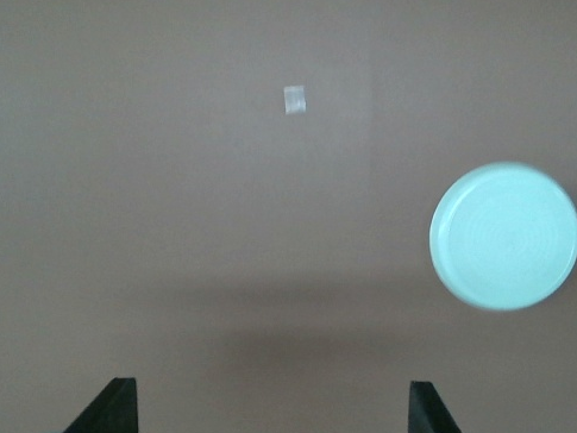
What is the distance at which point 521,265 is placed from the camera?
0.530 meters

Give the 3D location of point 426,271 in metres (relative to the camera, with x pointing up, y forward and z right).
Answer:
(-0.068, 0.558, 0.169)

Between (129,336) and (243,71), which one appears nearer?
(243,71)

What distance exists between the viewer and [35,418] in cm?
59.7

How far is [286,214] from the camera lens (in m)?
0.557

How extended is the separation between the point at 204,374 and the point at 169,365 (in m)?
0.045

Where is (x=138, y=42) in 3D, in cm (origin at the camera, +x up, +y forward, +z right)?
(20.5, 54.6, -17.6)

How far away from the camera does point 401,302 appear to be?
56.3 cm

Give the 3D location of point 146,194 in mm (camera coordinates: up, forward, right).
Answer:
(27, 563, -171)

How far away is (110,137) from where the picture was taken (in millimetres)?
558

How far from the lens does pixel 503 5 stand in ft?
1.711

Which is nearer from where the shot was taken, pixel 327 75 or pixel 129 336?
pixel 327 75

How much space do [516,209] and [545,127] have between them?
0.348 feet

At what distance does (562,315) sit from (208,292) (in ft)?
1.436

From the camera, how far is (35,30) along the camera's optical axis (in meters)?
0.550

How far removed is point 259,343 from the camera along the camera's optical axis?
575 mm

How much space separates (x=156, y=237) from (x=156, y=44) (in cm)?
22.9

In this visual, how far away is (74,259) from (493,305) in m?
0.514

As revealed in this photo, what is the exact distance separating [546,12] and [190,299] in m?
0.541

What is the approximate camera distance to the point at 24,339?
0.589 meters

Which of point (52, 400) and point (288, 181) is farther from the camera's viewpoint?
point (52, 400)
